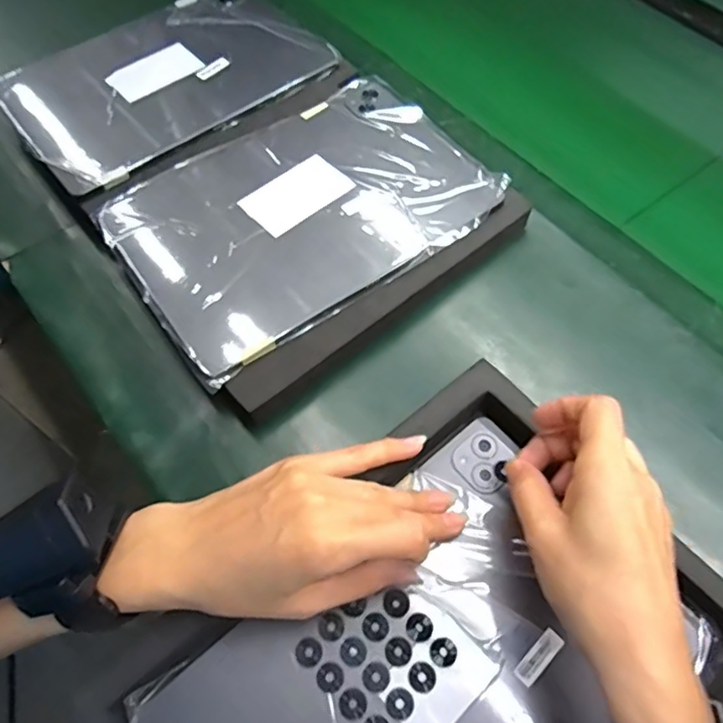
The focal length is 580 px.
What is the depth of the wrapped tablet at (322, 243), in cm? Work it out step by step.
Edge pixels: (147, 306), (436, 126)
True size: about 25.2 cm
Size in pixels = sqrt((436 - 147)^2 + (306 - 126)^2) = 340 px
Depth = focal length * true size / size in pixels = 580 * 25.2 / 340 = 43.0 cm
